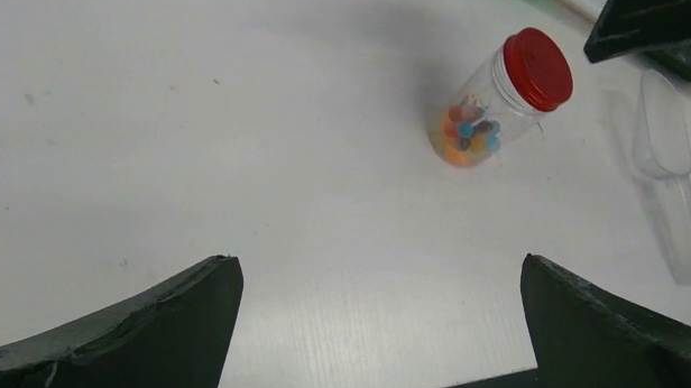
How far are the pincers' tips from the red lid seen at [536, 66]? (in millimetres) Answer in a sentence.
The gap between the jaw tips and the red lid seen at [536, 66] is about 259 millimeters.
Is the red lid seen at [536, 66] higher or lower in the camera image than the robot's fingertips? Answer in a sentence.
In the camera image, the red lid seen at [536, 66] appears higher than the robot's fingertips.
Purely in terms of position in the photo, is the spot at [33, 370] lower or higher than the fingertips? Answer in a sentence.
The spot at [33, 370] is lower in the photo.
